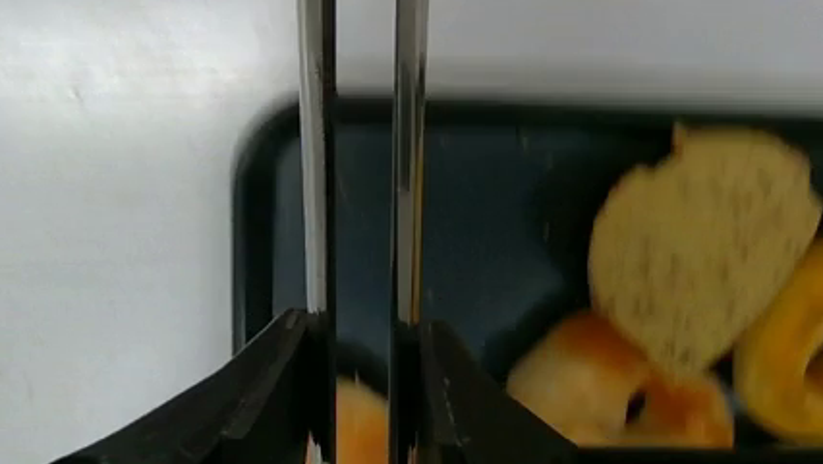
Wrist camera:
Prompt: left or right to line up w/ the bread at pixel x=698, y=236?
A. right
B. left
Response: A.

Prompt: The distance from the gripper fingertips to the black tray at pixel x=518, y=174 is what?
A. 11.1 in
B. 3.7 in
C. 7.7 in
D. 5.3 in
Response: C.

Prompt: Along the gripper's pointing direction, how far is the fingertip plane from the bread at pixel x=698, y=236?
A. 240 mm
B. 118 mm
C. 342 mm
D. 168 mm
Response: B.

